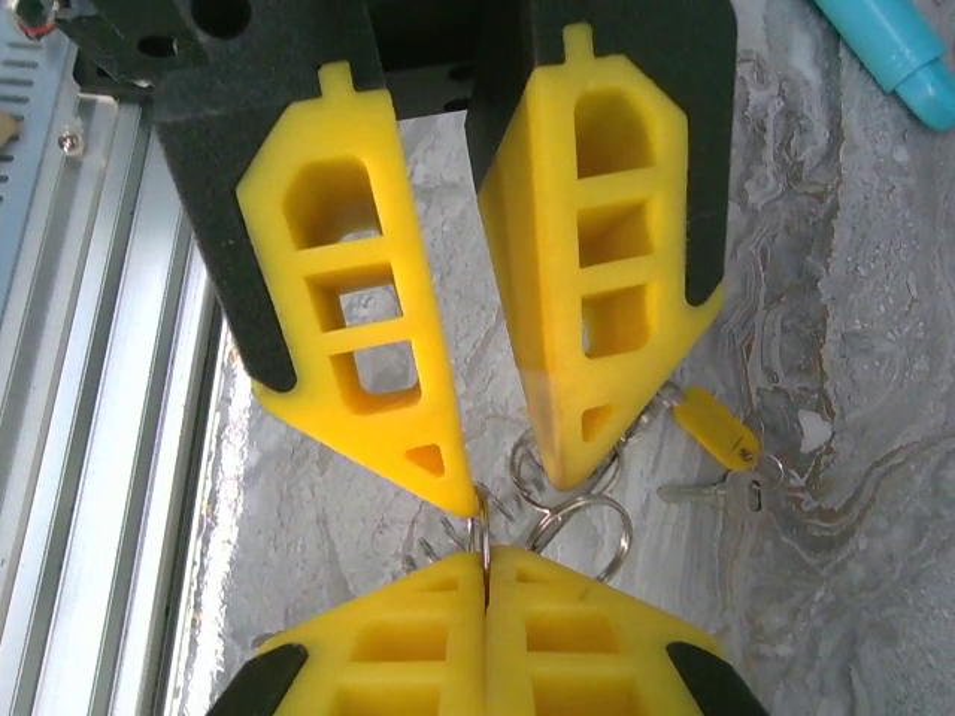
To align with the gripper, the yellow tag must be shifted in the image frame to the left.
For the silver key seen at 740,492 to end up where the yellow tag seen at 702,413 is, the camera-frame move is 0.017 m left, 0.038 m up and 0.005 m forward.
